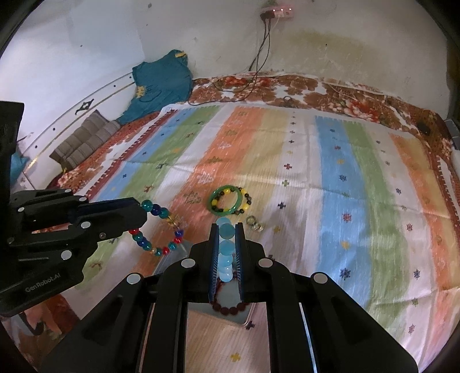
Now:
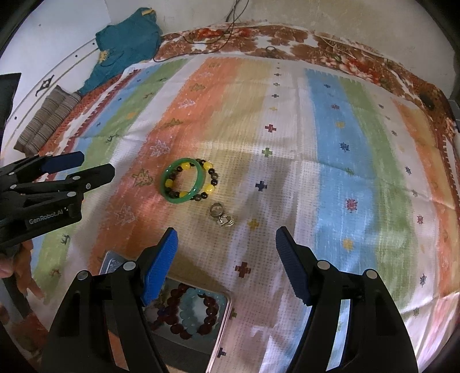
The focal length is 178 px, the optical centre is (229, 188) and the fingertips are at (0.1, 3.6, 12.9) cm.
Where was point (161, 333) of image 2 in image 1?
[205, 311]
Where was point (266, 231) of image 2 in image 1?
[285, 234]
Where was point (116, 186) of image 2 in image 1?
[170, 201]
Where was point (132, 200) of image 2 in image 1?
[184, 212]
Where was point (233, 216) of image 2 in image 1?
[262, 224]
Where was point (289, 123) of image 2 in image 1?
[301, 162]
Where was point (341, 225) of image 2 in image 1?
[339, 232]
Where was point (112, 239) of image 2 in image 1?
[165, 240]
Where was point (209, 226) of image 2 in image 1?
[246, 231]
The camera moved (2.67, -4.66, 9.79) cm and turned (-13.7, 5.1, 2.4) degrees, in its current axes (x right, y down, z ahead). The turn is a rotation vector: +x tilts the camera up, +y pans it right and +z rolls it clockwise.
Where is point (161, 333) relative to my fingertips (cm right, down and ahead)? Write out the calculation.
Match in image 1: (205, 311)
Lens distortion: too large to triangulate
Depth by eye ≈ 14.3 cm
Right of the camera ≈ -8.0 cm
Down from the camera ≈ 16.9 cm
Offset = (right, down, depth) − fingertips = (-8.0, 16.9, 14.3) − (0.1, 3.6, 12.9) = (-8.1, 13.3, 1.4) cm
Would the fingertips close on that exact spot? no
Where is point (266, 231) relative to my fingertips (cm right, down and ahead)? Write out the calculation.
Match in image 1: (285, 234)
Lens distortion: small
With the camera's turn undone = (285, 234) rotated by (13.7, -5.1, -2.4) degrees = (267, 188)
Shift in y = 188 − 231 = -43 px
Pixels from centre = 188 − 188 = 0 px
Depth = (focal length × move down − pixels from centre × move ahead) ÷ shift = (178 × (-4.66) − 0 × 9.79) ÷ (-43) = (-829.48 − 0) ÷ (-43) = -829.48 ÷ (-43) = 19.3 cm
Right of the camera ≈ 4.1 cm
Down from the camera ≈ 4.9 cm
Offset = (right, down, depth) − fingertips = (4.1, 4.9, 19.3) − (0.1, 3.6, 12.9) = (4.0, 1.3, 6.4) cm
Would the fingertips close on that exact spot? no
